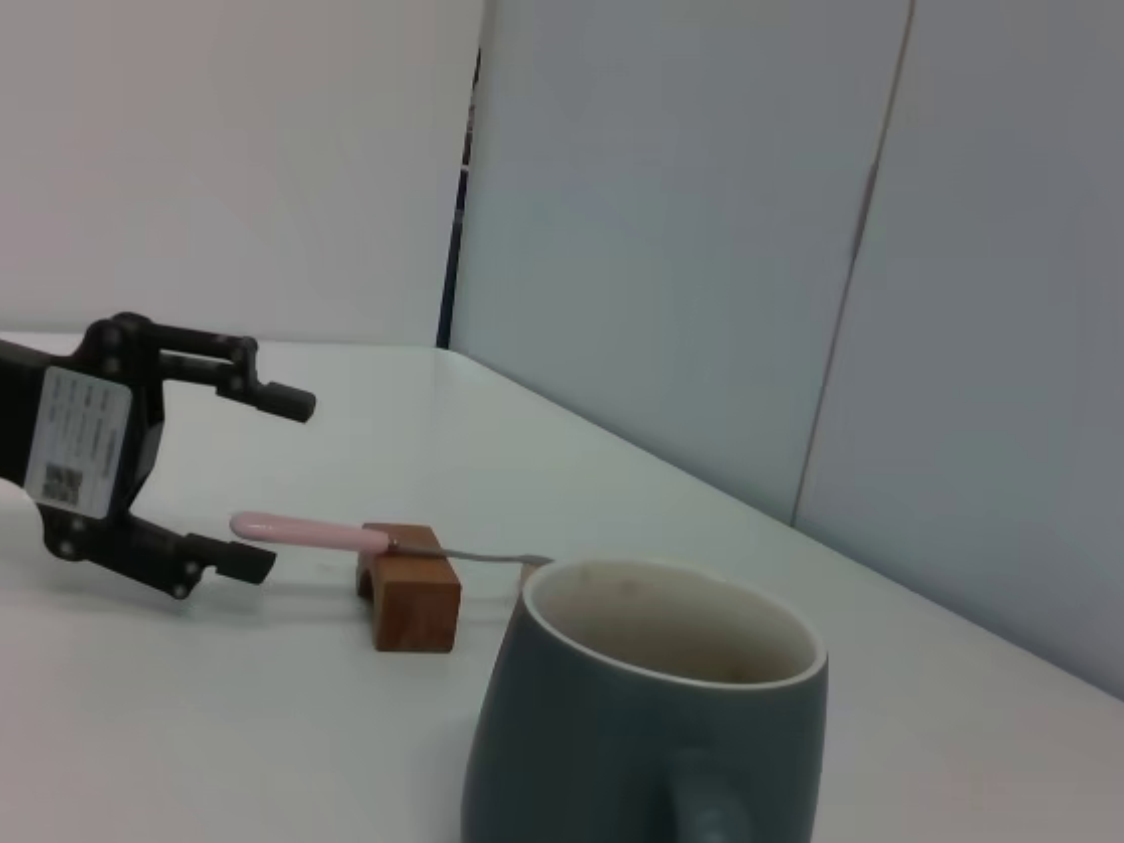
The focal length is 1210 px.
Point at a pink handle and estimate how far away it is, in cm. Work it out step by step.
Pixel: (262, 528)
Opposite edges: (231, 524), (389, 541)
Span in the image = √((389 - 231)² + (541 - 524)²) = 159 px
Actual span ≈ 6.0 cm
Distance from the camera = focal length × actual span / span in the image = 1210 × 6.0 / 159 = 45.7 cm
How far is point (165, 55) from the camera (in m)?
0.807
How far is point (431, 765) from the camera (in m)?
0.388
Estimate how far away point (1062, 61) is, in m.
0.544
